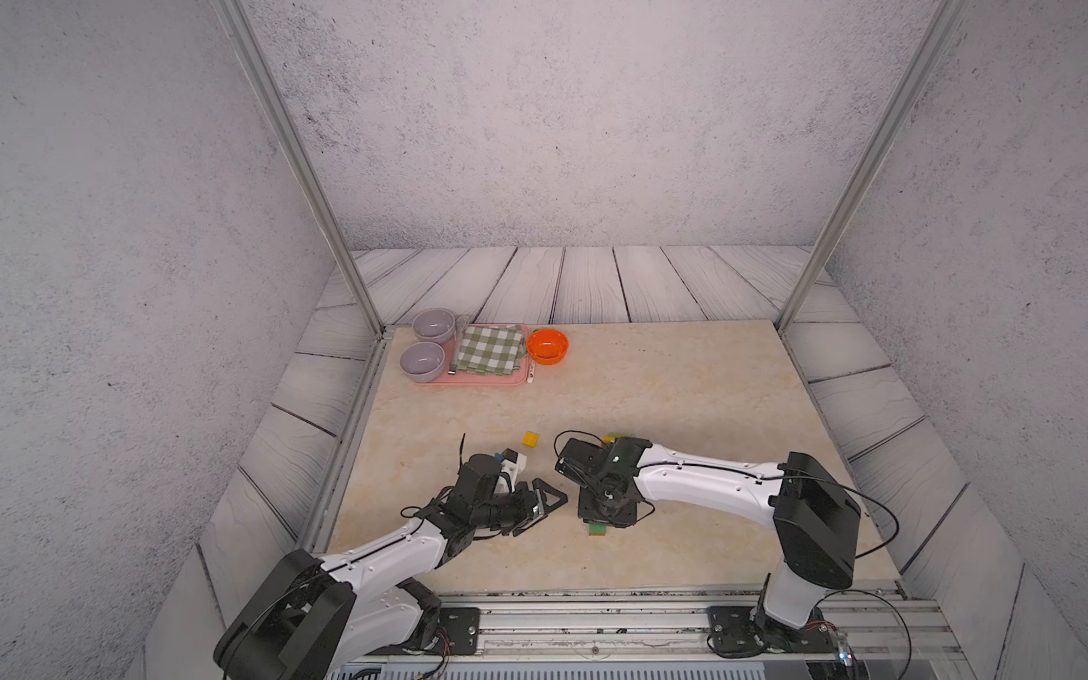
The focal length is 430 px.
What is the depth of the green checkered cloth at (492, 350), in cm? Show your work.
Opposite edges: (458, 350), (525, 350)
Physical span: about 18.1 cm
Span in pixels = 525 - 458 = 67 px
Distance from the camera = focal length * physical span / span in pixels = 430 * 18.1 / 67 = 116.2 cm
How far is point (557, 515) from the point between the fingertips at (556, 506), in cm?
7.7
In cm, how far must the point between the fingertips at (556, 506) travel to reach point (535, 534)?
9.1
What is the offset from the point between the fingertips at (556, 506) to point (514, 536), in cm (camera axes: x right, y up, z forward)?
-7.9, -5.1, -1.9
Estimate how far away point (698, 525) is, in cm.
87.3
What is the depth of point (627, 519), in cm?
73.3
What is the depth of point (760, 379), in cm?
112.1
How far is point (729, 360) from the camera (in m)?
1.164
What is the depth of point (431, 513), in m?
0.645
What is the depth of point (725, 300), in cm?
121.7
